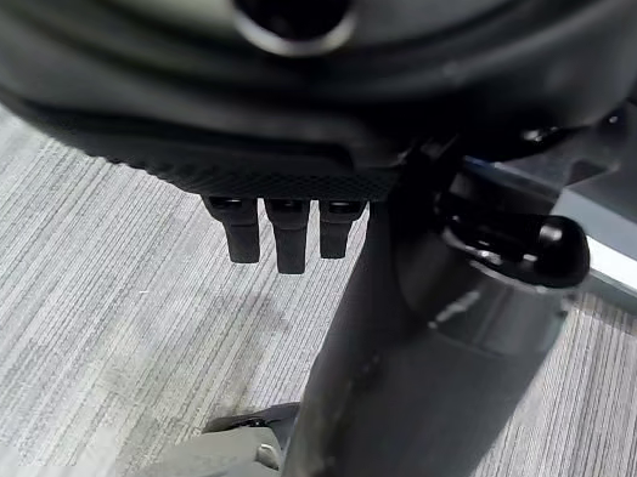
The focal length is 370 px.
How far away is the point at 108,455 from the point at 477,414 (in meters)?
0.598

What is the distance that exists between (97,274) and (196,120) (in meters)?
0.589

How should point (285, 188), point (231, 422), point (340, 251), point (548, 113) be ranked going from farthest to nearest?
point (231, 422), point (340, 251), point (285, 188), point (548, 113)

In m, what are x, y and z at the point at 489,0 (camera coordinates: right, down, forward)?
(0.019, -0.026, 0.043)

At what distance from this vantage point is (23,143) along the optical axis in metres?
0.596

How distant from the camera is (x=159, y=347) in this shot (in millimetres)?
538

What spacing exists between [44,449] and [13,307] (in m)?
0.199

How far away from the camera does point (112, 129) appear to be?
0.061 meters

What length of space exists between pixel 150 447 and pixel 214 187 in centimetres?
55.7

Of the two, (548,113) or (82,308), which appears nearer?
(548,113)

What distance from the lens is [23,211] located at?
0.567 meters

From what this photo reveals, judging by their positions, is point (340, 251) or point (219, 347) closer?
point (340, 251)

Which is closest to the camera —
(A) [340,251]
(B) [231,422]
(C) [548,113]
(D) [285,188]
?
(C) [548,113]

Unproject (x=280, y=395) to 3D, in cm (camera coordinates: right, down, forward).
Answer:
(-5.7, 23.5, 53.9)

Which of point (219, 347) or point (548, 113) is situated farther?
point (219, 347)

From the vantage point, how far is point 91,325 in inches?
21.07

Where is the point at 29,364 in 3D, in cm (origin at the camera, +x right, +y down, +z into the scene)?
(-39.8, 17.5, 51.2)

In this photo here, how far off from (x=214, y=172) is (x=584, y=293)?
0.762 meters

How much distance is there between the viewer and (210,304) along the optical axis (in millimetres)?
564

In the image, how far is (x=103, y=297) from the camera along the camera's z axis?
1.797 ft

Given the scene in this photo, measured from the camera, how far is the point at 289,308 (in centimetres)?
57.8

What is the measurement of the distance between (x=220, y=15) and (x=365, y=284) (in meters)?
0.044

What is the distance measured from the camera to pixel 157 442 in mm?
504
